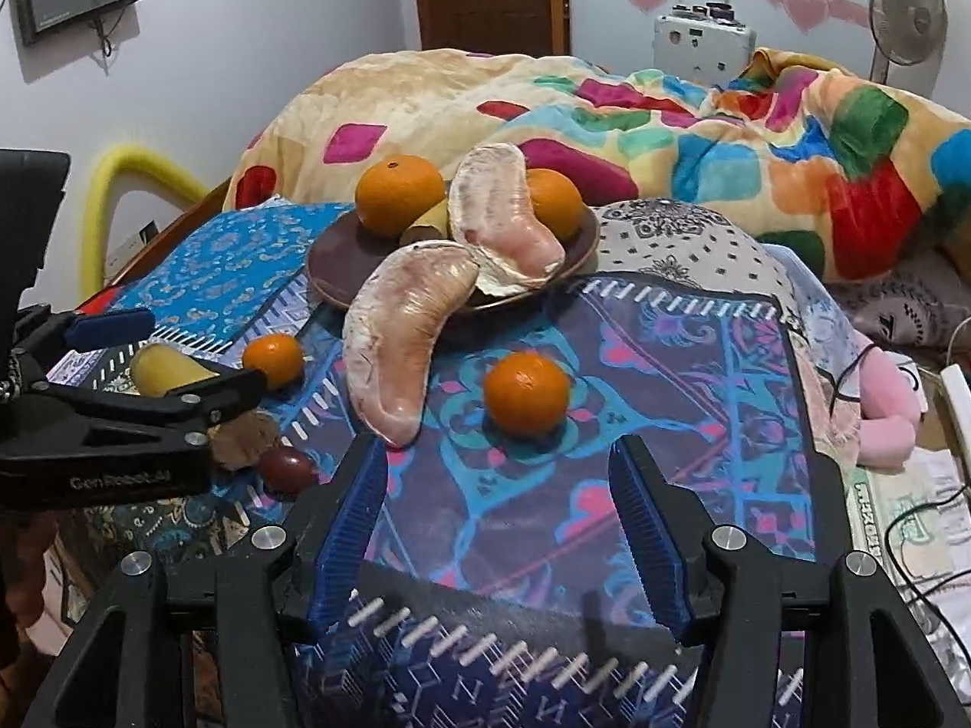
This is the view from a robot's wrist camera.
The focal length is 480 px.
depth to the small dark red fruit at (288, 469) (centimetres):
17.6
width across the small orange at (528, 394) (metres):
0.036
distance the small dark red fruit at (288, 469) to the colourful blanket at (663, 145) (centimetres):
55.2
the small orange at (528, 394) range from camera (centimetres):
18.8
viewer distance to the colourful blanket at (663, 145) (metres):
0.540
